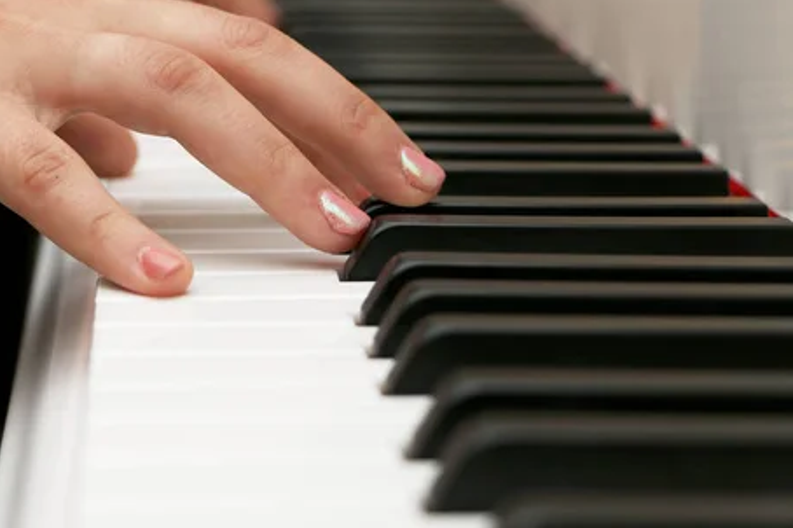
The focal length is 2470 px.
The white piano key located at (266,479) lies at a distance from the black piano key located at (563,236) of about 115 mm.
Between the black piano key located at (563,236) and the white piano key located at (266,479), the object deeper in the scene is the black piano key.
The real-world length of the black piano key located at (563,236) comes to approximately 85 mm.
